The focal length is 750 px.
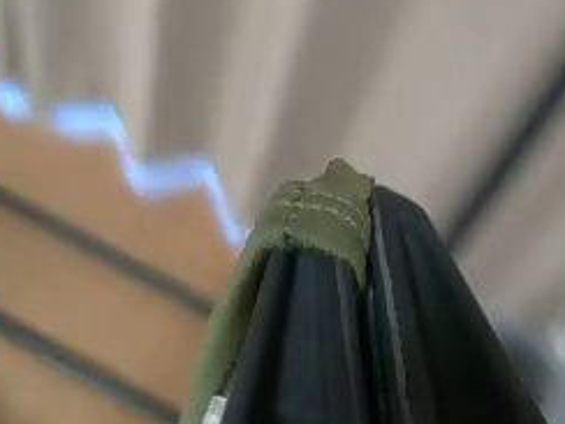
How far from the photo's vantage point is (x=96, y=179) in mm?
1029

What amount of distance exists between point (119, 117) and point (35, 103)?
0.400 feet

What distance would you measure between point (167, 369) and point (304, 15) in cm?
44.0

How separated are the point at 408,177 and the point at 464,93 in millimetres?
154

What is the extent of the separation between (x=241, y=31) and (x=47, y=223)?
351 mm

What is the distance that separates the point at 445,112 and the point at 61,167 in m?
0.519

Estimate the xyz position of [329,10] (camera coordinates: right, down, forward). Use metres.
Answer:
(0.052, -0.212, 0.806)

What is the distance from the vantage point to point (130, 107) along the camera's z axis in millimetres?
994

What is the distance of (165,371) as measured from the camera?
35.42 inches

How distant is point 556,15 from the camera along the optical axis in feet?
2.253

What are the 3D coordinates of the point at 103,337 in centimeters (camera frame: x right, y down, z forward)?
(-21.4, 15.1, 90.6)

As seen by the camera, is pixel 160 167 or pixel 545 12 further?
pixel 160 167

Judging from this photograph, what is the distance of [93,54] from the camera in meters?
0.982

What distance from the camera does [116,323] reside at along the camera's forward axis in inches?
36.20

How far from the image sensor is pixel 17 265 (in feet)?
3.077

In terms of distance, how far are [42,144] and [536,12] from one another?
665 mm

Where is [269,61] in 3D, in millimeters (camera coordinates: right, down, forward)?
(-14, -178, 908)

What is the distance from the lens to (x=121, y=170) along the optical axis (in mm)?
1044

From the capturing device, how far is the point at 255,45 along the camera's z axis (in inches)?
35.28
